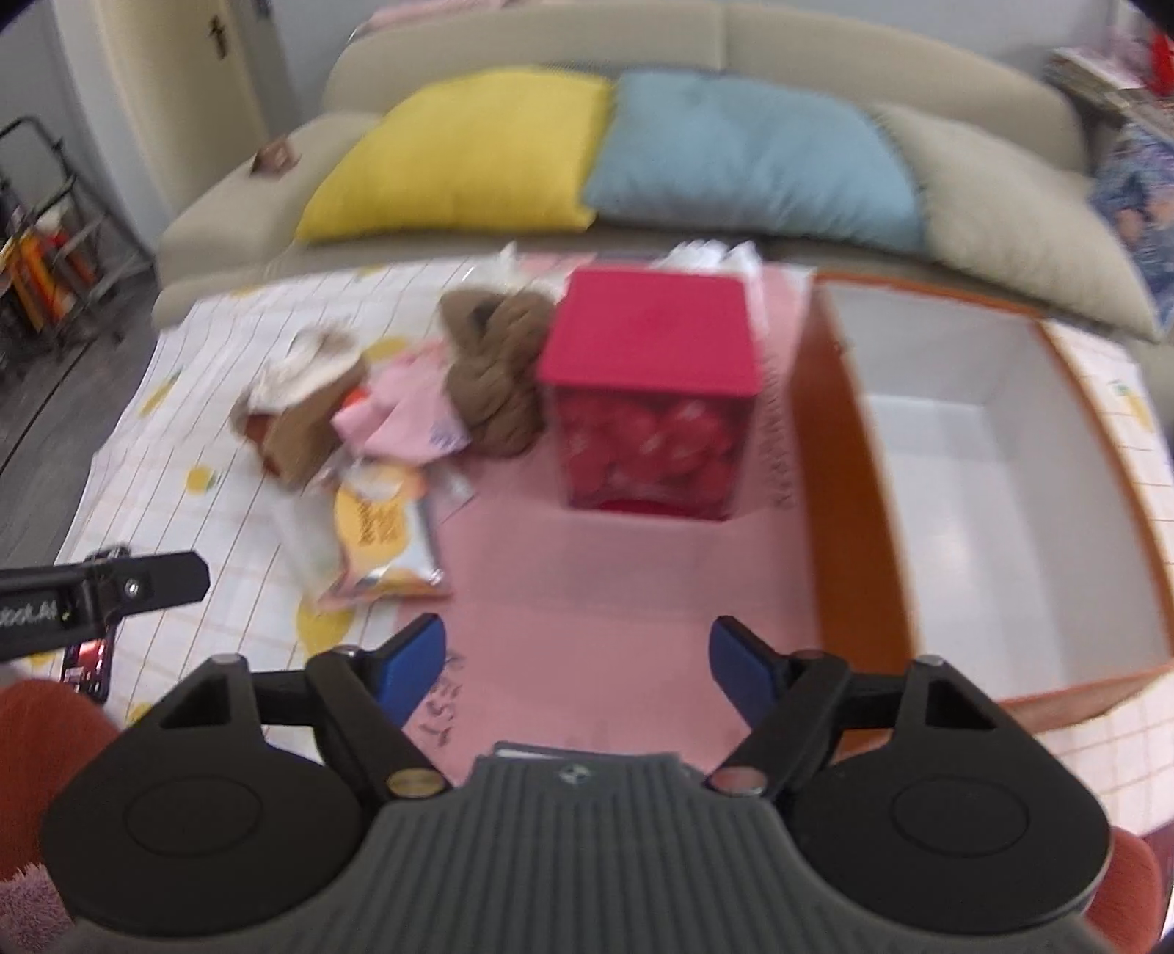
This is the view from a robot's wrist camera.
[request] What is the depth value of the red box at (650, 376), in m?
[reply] 0.286 metres.
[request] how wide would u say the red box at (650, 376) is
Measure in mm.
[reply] 114 millimetres.
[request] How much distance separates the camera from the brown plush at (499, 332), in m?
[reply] 0.396 metres.
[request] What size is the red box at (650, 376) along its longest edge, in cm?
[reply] 16.1 centimetres.
